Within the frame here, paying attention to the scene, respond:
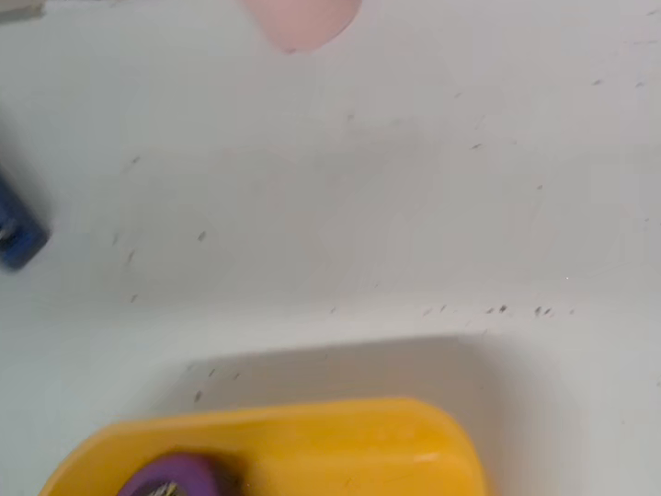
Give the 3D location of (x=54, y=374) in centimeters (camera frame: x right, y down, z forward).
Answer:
(-17.7, 8.1, 51.9)

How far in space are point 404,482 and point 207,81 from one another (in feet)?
1.208

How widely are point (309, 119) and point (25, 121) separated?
284mm

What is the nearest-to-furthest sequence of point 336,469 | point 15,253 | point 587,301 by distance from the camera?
1. point 587,301
2. point 336,469
3. point 15,253

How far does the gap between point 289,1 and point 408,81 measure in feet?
0.357

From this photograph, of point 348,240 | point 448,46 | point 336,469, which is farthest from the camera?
point 448,46

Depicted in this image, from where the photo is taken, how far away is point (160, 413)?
464mm

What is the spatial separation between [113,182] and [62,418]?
0.576ft

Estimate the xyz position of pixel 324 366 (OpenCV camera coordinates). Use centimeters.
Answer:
(0.1, 7.0, 41.9)

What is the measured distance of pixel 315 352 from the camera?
0.426 meters

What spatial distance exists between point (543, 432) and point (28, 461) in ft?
1.131

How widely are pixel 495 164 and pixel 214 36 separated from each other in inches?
12.03

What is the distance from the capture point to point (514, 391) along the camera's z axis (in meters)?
0.350

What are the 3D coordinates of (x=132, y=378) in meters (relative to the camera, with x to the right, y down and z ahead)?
(-0.121, 0.081, 0.486)

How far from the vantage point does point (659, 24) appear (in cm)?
39.9

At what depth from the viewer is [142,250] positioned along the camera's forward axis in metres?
0.534

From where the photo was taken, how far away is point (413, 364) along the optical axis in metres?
0.388

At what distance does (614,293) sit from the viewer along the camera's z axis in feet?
1.122

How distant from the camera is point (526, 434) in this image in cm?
33.8

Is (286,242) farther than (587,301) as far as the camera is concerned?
Yes

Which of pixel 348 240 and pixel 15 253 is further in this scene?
pixel 15 253

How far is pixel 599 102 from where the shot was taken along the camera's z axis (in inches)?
15.64
